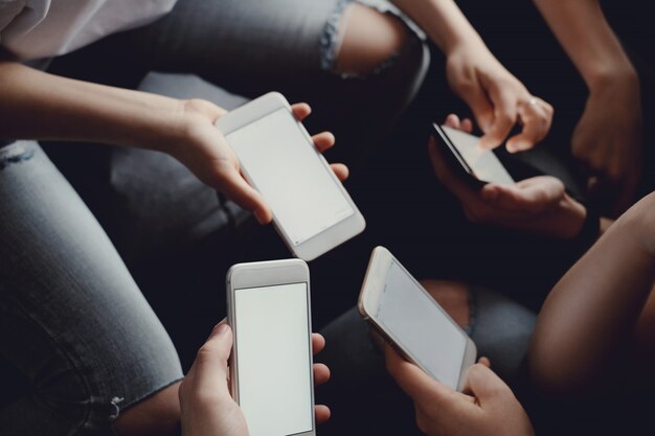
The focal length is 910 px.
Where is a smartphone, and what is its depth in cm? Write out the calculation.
Position in the image: (291, 176)
Edges: (245, 105), (337, 245)
Size in the image = sqrt((337 - 245)**2 + (245 - 105)**2) = 168 px
True size ~ 13.2 cm
Distance from the camera = focal length * true size / size in the image = 910 * 13.2 / 168 = 71.5 cm
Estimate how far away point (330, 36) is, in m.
0.727
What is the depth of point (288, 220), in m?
0.704
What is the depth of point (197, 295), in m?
0.824
